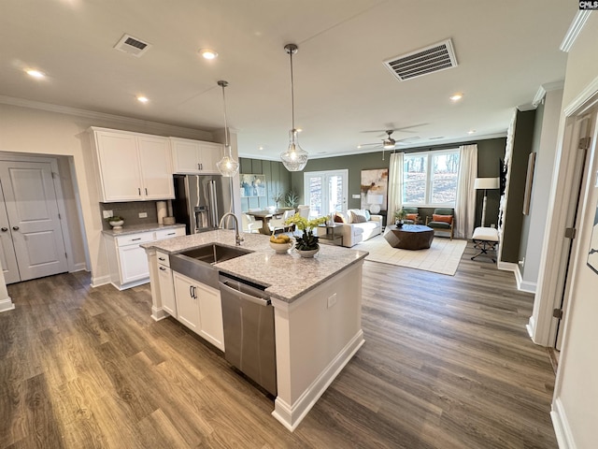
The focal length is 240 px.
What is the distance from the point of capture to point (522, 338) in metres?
2.43

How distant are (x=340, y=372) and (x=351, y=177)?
750cm

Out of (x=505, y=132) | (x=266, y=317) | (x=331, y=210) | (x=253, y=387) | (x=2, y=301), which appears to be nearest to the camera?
(x=266, y=317)

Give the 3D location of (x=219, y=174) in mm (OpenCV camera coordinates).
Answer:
(-1603, -1003, 4789)

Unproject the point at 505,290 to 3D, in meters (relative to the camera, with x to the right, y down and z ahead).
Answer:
(2.99, 0.96, 3.47)

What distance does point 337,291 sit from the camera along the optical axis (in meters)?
1.96

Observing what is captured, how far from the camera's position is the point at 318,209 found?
9930mm

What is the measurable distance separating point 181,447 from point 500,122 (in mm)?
6672

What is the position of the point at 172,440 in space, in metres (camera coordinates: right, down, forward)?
(-0.80, 1.36, 1.51)

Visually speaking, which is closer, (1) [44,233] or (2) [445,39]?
(2) [445,39]

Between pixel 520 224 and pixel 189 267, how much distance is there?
503 centimetres

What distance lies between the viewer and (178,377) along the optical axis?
79.0 inches

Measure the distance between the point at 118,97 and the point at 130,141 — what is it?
0.84 metres

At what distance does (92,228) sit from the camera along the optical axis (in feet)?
12.5

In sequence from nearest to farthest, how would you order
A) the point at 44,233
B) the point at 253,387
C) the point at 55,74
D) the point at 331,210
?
the point at 253,387, the point at 55,74, the point at 44,233, the point at 331,210

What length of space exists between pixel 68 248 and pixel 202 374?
440cm

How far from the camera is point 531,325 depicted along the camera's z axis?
2.53 meters

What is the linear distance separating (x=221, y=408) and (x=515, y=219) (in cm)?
494

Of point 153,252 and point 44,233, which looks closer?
point 153,252

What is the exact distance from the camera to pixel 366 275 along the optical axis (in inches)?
164

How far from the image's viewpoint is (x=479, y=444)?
1451 millimetres

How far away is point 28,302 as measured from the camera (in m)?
3.33

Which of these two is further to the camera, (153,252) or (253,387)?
(153,252)
